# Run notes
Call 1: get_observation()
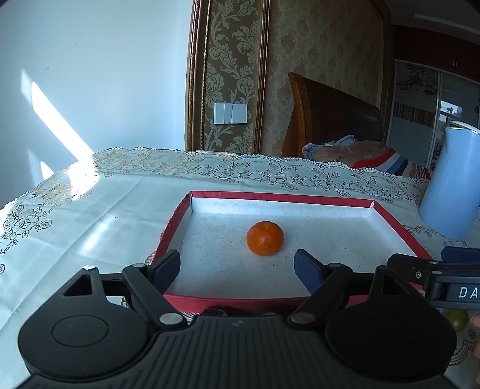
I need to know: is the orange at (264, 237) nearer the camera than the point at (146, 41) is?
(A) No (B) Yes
B
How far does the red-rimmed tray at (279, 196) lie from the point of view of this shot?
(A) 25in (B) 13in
B
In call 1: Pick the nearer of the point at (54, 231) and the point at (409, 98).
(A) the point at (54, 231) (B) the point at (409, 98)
A
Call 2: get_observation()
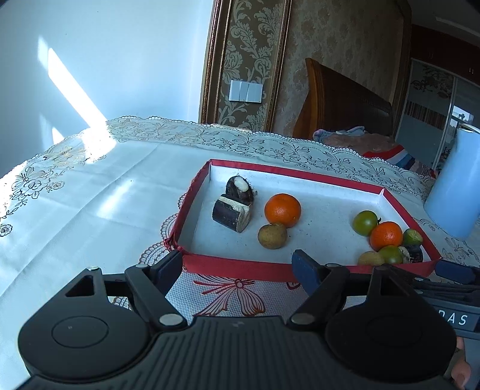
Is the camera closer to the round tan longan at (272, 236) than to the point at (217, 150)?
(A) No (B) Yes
B
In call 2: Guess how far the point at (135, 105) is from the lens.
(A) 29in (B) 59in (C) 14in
A
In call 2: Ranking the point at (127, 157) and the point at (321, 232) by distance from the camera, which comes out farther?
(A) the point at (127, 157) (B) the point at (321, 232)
A
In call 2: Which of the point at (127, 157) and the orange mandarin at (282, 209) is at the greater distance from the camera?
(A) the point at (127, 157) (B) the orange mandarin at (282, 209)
A
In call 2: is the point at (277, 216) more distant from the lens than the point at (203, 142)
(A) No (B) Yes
A
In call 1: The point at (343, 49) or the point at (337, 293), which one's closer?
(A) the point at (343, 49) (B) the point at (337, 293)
B
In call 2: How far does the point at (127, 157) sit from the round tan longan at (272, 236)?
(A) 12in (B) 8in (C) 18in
A
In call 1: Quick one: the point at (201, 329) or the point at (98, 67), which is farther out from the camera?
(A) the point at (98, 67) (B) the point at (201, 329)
A
